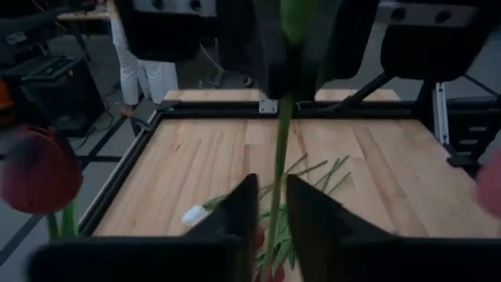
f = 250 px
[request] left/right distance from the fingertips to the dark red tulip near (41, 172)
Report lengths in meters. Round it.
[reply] Estimate: 0.11 meters to the left.
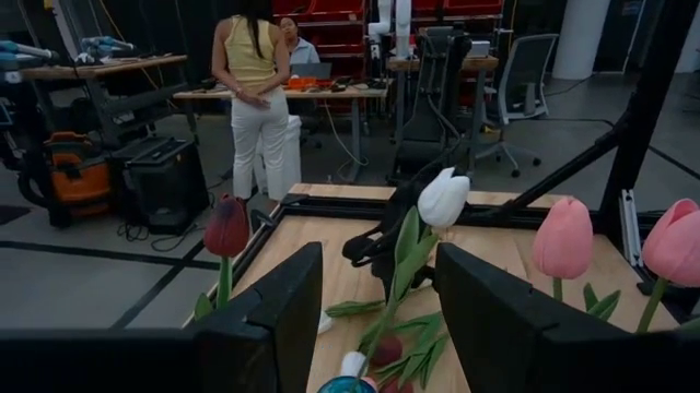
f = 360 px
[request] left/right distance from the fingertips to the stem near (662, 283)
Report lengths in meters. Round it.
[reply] Estimate: 0.17 meters to the right.
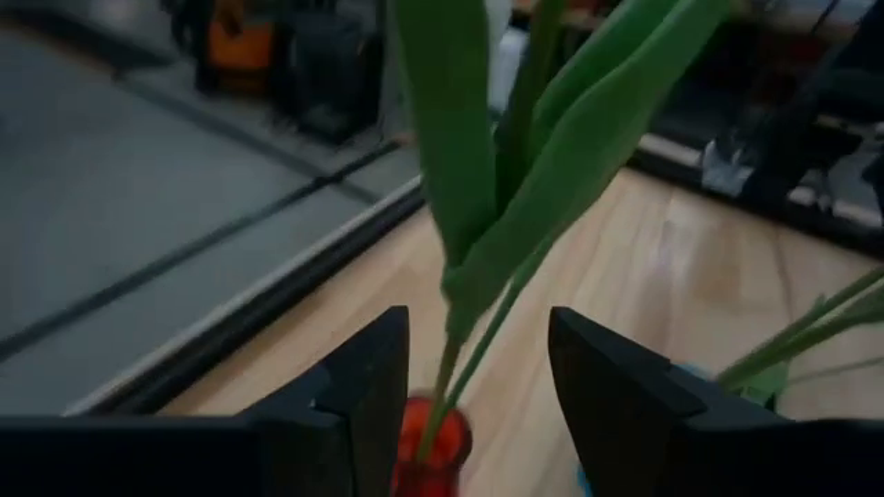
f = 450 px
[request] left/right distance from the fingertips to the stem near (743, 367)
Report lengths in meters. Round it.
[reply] Estimate: 0.13 meters to the right.
